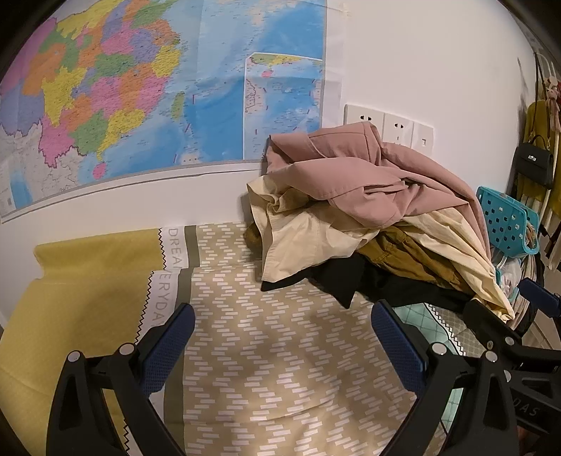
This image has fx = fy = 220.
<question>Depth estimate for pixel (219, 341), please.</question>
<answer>Somewhere near 22.8 centimeters.</answer>
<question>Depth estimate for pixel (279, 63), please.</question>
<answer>Somewhere near 28.2 centimeters.</answer>
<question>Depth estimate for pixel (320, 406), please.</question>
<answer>Somewhere near 16.0 centimeters.</answer>
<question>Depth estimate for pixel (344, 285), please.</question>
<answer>Somewhere near 29.6 centimeters.</answer>
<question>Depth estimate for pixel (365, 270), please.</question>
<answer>Somewhere near 31.0 centimeters.</answer>
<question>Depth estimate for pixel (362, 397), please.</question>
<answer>Somewhere near 16.5 centimeters.</answer>
